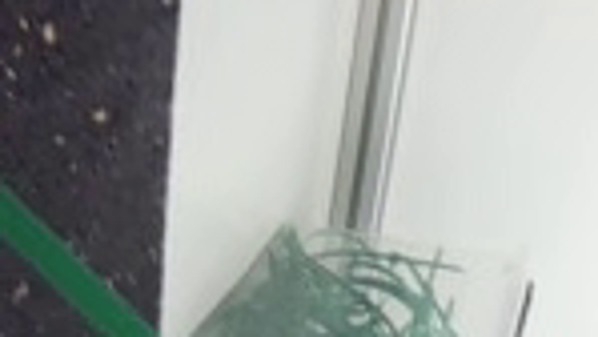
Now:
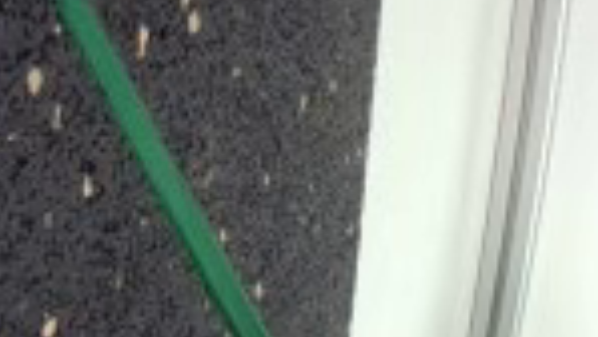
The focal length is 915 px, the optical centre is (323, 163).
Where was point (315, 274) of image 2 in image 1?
[124, 35]
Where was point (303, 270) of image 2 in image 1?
[107, 25]
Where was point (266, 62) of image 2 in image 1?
out of view
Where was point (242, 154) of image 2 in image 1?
out of view
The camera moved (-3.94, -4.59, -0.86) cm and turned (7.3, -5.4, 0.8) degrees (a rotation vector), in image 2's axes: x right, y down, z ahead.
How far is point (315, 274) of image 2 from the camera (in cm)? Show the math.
Match in image 1: (124, 35)
Lens distortion: small
Without the rotation = (124, 35) rotated by (-7.3, 5.4, -0.8) degrees = (213, 156)
Parallax in y = 156 - 274 = -118 px
Pixels from centre = 156 - 163 = -7 px
Depth = (focal length * move down - pixels from centre * move ahead) / parallax = (915 * (-4.59) - (-7) * (-0.86)) / (-118) = (-4199.85 - 6.02) / (-118) = -4205.87 / (-118) = 35.6 cm
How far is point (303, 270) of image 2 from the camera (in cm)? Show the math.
Match in image 1: (107, 25)
Lens distortion: too large to triangulate
Estimated depth: about 33.7 cm
